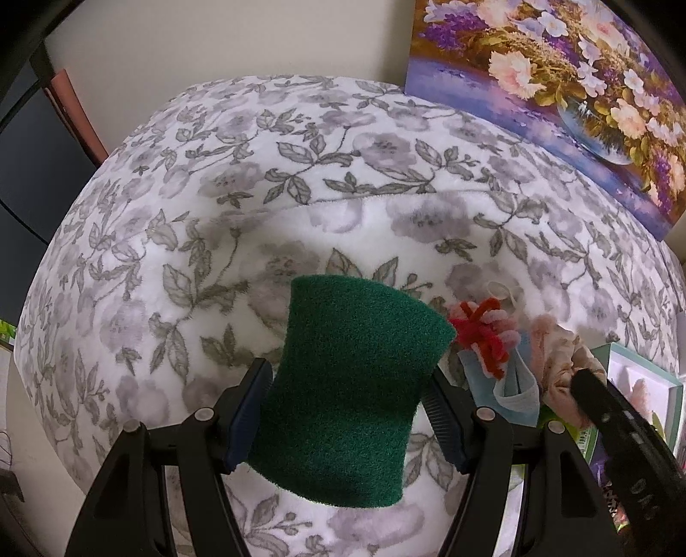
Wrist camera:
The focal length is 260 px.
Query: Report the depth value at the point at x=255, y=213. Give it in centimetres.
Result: 20.4 centimetres
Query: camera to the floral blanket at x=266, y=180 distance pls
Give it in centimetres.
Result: 23.8 centimetres
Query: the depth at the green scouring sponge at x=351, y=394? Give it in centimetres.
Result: 9.5 centimetres
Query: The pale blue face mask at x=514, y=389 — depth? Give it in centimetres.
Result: 11.2 centimetres
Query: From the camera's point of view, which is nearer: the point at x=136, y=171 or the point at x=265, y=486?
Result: the point at x=265, y=486
